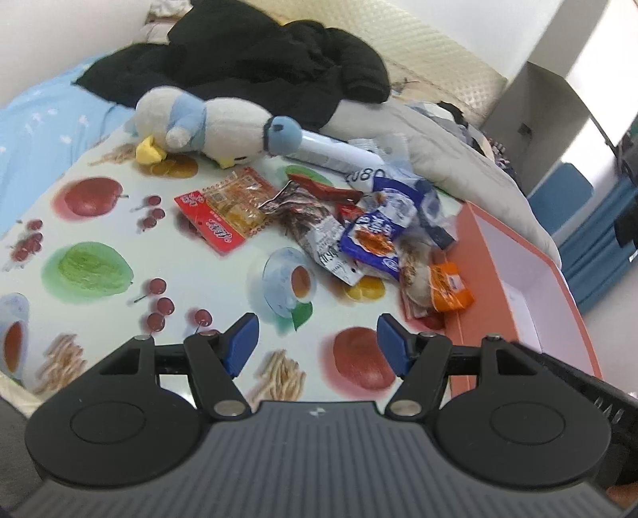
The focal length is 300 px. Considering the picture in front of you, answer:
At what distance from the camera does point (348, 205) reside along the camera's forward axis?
0.502 meters

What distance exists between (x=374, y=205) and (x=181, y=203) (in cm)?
28.6

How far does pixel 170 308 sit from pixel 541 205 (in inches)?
82.42

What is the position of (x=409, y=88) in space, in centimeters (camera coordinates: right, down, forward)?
(56.3, -99.7, 157.7)

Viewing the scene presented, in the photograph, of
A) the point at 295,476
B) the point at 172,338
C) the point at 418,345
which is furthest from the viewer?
the point at 172,338

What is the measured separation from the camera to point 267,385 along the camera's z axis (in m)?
0.256

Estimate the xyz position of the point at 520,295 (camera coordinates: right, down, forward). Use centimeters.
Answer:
(48.0, 10.7, 58.5)

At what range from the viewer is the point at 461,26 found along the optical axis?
1386 millimetres

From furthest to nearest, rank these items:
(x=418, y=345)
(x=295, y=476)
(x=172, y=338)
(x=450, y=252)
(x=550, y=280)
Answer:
(x=550, y=280) → (x=450, y=252) → (x=172, y=338) → (x=418, y=345) → (x=295, y=476)

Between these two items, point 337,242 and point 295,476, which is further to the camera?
point 337,242

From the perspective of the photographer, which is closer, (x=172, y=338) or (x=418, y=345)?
(x=418, y=345)

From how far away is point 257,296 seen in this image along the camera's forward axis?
1.064 feet

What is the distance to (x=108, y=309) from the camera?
0.752 ft

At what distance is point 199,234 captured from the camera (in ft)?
1.142

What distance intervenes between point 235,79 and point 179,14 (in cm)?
130.1

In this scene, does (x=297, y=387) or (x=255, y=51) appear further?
(x=255, y=51)

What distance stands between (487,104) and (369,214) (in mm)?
1904

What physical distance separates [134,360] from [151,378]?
0.019m

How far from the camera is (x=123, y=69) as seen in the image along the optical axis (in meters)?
0.463

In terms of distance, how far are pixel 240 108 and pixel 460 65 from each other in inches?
72.43

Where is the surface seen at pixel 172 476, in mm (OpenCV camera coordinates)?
(-26, 40, 36)

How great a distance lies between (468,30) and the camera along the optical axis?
1.398 metres

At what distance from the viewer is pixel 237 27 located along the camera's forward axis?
0.499 metres
